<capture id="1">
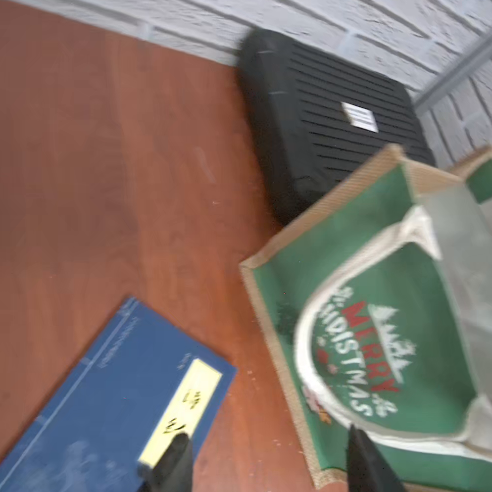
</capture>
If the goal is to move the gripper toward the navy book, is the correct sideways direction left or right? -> Left
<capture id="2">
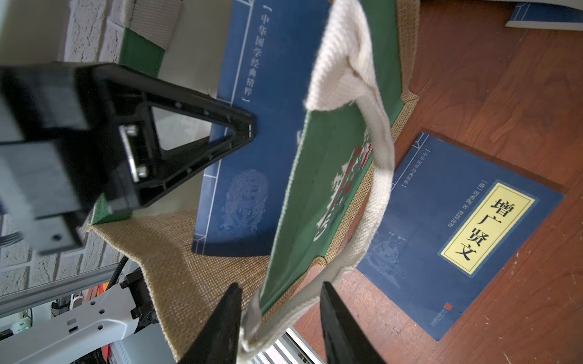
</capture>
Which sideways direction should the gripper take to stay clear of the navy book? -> Left
